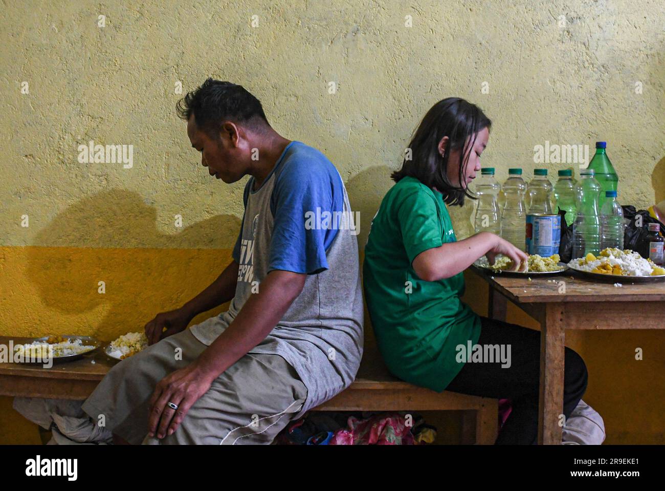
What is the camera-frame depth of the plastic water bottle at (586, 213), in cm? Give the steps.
Edges: (587, 168), (585, 256)
Actual span across the view ≈ 35.9 cm
Span in the image = sqrt((587 - 585)^2 + (256 - 168)^2) = 88 px
Focal length ≈ 560 px
Distance from the camera = focal length * actual span / span in the image = 560 * 35.9 / 88 = 228.5 cm
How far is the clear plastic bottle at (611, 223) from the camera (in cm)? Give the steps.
Edges: (612, 190), (612, 248)
Actual span across the view ≈ 23.3 cm
Span in the image = 248 - 190 = 58 px
Distance from the camera = focal length * actual span / span in the image = 560 * 23.3 / 58 = 225.0 cm
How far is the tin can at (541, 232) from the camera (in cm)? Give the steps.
Edges: (543, 214), (543, 257)
Actual span across the view ≈ 16.1 cm
Span in the image = 257 - 214 = 43 px
Distance from the camera = focal length * actual span / span in the image = 560 * 16.1 / 43 = 209.7 cm
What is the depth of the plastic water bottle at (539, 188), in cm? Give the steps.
Edges: (540, 168), (540, 214)
Actual span across the view ≈ 19.9 cm
Span in the image = 214 - 168 = 46 px
Distance from the camera = focal length * actual span / span in the image = 560 * 19.9 / 46 = 242.3 cm
